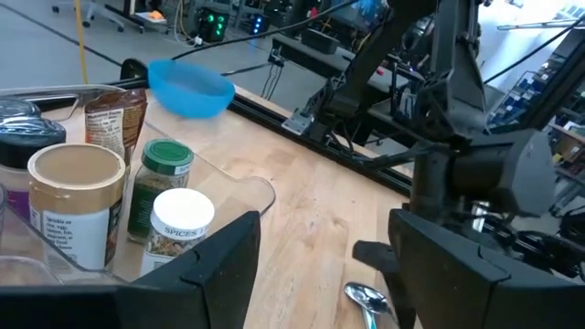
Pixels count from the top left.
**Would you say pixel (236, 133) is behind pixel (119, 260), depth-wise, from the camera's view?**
yes

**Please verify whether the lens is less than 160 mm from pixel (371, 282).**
no

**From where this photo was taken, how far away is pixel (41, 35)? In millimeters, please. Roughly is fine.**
2587 mm

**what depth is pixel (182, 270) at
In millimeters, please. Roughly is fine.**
64 mm

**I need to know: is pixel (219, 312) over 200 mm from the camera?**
no

